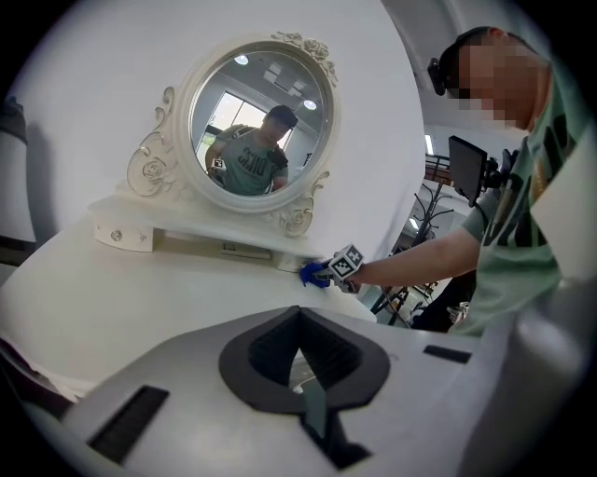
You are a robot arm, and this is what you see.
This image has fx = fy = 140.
- Could you figure out which of the spot at pixel (263, 130) and the spot at pixel (364, 198) is farther away?
- That's the spot at pixel (364, 198).
- Depth check: which is nearer the camera, the spot at pixel (403, 226) or the spot at pixel (259, 192)?
- Going with the spot at pixel (259, 192).
- What's the z-distance of the spot at pixel (292, 202) from the camera?
- The camera is 53.8cm from the spot at pixel (292, 202).
